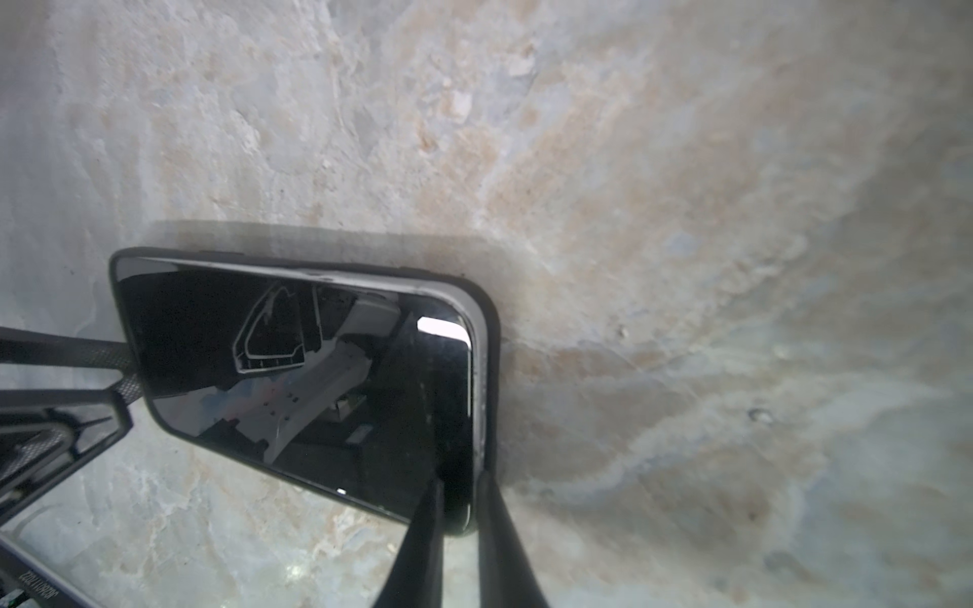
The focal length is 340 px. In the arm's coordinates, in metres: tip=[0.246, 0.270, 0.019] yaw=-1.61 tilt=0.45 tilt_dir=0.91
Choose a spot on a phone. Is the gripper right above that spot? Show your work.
Phone: at (319, 370)
Going straight down, the gripper lands at: (459, 495)
Error right in the picture ≈ -0.045 m
Error up in the picture ≈ 0.028 m
Picture right, in the arm's axes = (cos(yaw), sin(yaw)) = (cos(-1.61), sin(-1.61)) = (-0.039, -0.999)
Picture up, in the arm's axes = (-sin(yaw), cos(yaw)) = (0.999, -0.039)
Move = error right × picture right + error up × picture up = -0.045 × (-0.039, -0.999) + 0.028 × (0.999, -0.039) = (0.030, 0.044) m
New position = tip + move = (0.246, 0.270) + (0.030, 0.044) = (0.276, 0.314) m
Length of the move = √(0.030² + 0.044²) = 0.053 m
Lined up (within 0.02 m)? 0.053 ≥ 0.02, so no
